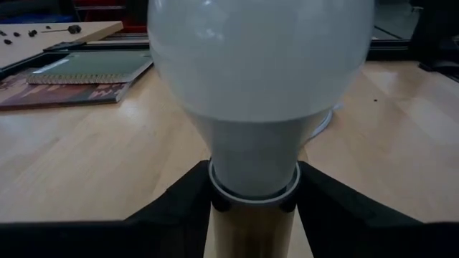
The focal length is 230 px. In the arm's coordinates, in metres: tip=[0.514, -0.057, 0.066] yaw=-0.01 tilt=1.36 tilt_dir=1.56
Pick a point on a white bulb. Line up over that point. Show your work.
White bulb: pixel (259, 59)
Going straight down, the gripper lands at: (248, 254)
Gap right in the picture ≈ -0.003 m
Gap up in the picture ≈ -0.029 m, after correcting for the viewing angle (in raw pixels, the point is above the landing spot)
Picture right, in the arm's axes = (cos(yaw), sin(yaw)) = (cos(-0.01), sin(-0.01)) = (1.000, -0.010)
Picture up, in the arm's axes = (-sin(yaw), cos(yaw)) = (0.010, 1.000)
Move = gap right × picture right + gap up × picture up = -0.003 × (1.000, -0.010) + (-0.029) × (0.010, 1.000) = (-0.003, -0.029) m
Goal = tip + move = (0.514, -0.057) + (-0.003, -0.029) = (0.511, -0.086) m
Distance to move = √((-0.003)² + (-0.029)²) = 0.029 m
Already lined up (within 0.02 m)? 0.029 ≥ 0.02, so no
